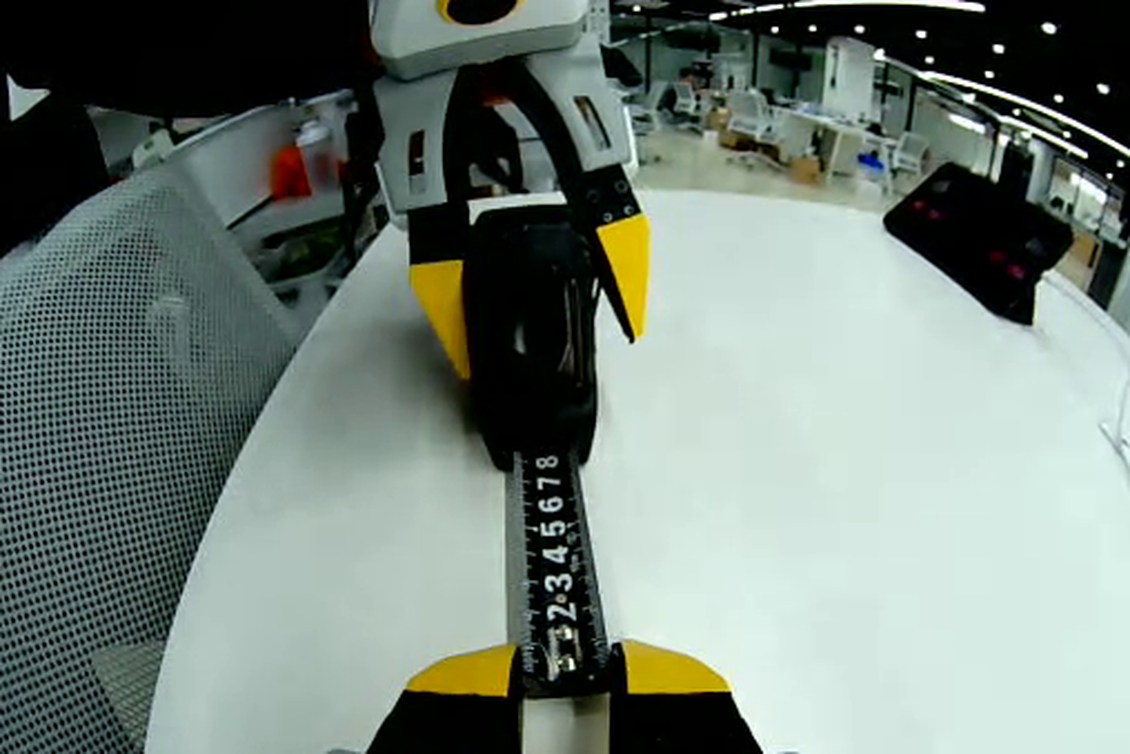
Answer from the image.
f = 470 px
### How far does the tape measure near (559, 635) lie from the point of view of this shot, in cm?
12 cm

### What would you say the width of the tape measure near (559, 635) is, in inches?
1 in

